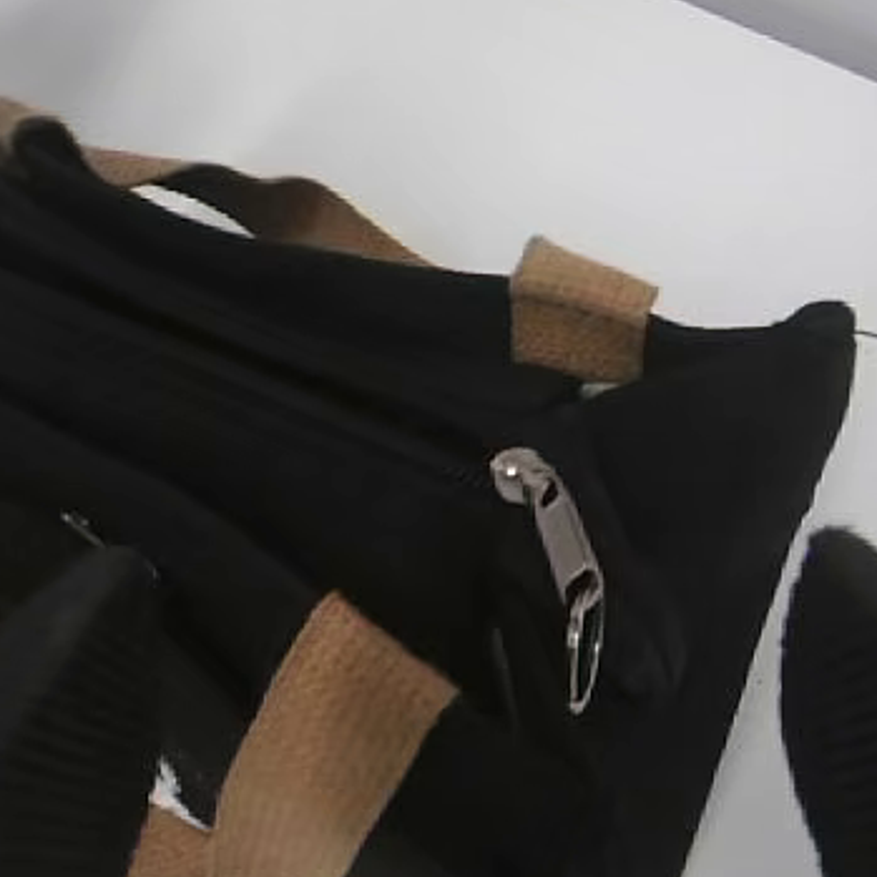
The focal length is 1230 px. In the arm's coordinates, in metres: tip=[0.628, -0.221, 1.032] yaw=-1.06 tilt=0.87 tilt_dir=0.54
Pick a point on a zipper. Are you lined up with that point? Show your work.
Zipper: pixel (566, 554)
Going straight down, the gripper lands at: (497, 857)
Error right in the image ≈ 0.013 m
Error up in the image ≈ 0.032 m
Image right, in the arm's axes = (cos(yaw), sin(yaw)) = (cos(-1.06), sin(-1.06)) = (0.489, -0.872)
Image up, in the arm's axes = (-sin(yaw), cos(yaw)) = (0.872, 0.489)
Move = error right × image right + error up × image up = 0.013 × (0.489, -0.872) + 0.032 × (0.872, 0.489) = (0.034, 0.004) m
Goal = tip + move = (0.628, -0.221) + (0.034, 0.004) = (0.662, -0.217) m
Distance to move = √(0.034² + 0.004²) = 0.034 m
Lined up (within 0.02 m)? 0.034 ≥ 0.02, so no
